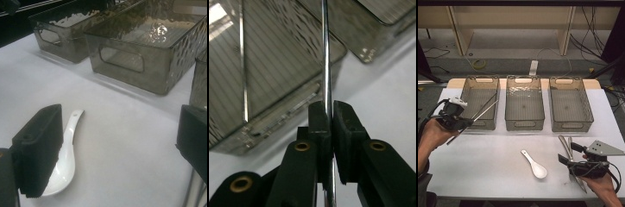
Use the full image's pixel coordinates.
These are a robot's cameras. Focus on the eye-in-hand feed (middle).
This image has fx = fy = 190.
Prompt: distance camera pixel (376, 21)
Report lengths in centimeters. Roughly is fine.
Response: 18 cm.

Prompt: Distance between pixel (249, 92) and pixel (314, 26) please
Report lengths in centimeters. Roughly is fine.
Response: 11 cm.

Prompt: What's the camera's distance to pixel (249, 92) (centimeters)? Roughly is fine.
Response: 24 cm.

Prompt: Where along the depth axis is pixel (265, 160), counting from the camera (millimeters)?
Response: 212 mm.

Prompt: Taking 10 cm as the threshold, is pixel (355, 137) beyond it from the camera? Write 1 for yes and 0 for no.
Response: 0

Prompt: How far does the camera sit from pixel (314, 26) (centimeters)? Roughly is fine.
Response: 20 cm.

